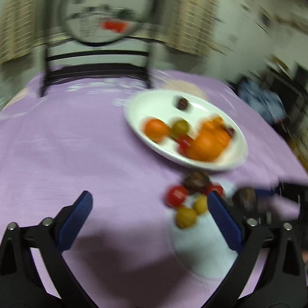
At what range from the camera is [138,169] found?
205 millimetres

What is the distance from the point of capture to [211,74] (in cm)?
110.6

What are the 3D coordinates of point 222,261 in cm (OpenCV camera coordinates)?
(8.6, 13.3, 12.8)

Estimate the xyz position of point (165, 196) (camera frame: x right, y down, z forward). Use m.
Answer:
(0.015, 0.056, 0.184)

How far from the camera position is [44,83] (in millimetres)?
302

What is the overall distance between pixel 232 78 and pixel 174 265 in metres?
1.57

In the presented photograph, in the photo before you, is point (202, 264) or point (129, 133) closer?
point (202, 264)

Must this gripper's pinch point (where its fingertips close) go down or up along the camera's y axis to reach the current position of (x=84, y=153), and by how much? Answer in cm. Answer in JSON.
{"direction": "up", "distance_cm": 3.2}

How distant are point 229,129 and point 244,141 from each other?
0.04 meters

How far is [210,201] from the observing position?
0.340ft

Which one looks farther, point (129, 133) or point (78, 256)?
point (129, 133)

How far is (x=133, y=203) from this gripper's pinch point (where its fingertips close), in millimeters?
52

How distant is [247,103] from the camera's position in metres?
0.92

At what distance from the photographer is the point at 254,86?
914mm

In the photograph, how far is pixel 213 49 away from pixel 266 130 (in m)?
0.97

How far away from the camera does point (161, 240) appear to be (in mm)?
144

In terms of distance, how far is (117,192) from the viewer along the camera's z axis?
0.570ft

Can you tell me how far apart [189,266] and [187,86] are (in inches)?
19.42

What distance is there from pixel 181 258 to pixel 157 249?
0.03 m

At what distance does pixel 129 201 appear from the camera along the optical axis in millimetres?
170

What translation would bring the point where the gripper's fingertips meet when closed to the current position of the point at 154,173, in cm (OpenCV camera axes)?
(0.5, -0.4, 7.5)

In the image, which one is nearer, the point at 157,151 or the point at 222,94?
the point at 157,151

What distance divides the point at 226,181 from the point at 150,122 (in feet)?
0.51

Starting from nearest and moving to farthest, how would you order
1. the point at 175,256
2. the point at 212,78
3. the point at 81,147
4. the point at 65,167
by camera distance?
the point at 175,256 < the point at 65,167 < the point at 81,147 < the point at 212,78

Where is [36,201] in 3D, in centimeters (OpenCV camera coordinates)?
(-14.8, 6.2, 13.2)

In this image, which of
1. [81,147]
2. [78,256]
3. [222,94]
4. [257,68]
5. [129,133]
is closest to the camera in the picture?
[78,256]

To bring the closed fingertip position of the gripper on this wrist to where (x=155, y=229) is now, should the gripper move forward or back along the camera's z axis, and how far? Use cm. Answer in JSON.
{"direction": "forward", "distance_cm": 2.1}
